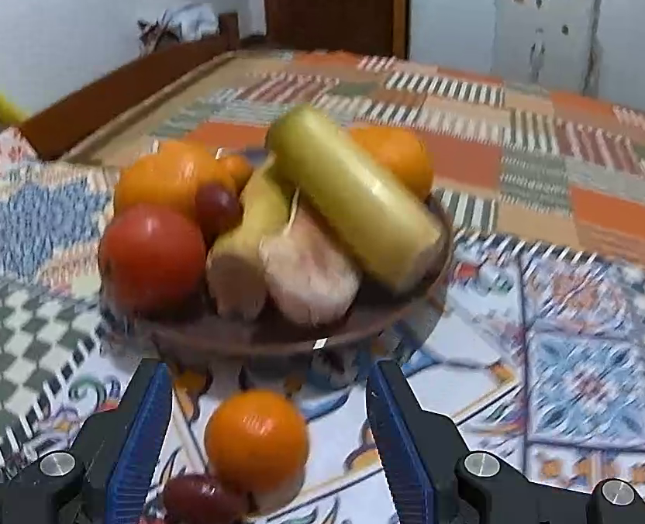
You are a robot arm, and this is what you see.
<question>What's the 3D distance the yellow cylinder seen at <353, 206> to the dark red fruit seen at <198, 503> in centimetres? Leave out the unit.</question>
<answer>13.9</answer>
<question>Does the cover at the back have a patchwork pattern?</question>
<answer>Yes, it is made up of patches in different colours and patterns.</answer>
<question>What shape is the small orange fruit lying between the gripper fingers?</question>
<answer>Round</answer>
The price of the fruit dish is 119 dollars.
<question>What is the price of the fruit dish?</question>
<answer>119 dollars</answer>
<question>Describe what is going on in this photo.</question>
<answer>A two-fingered gripper is positioned over a patterned cloth, with a small orange fruit and a dark red one between its fingers. Just beyond it is a brown dish piled with fruit and other food items. A patchwork cover and a pale wall are visible in the background.</answer>
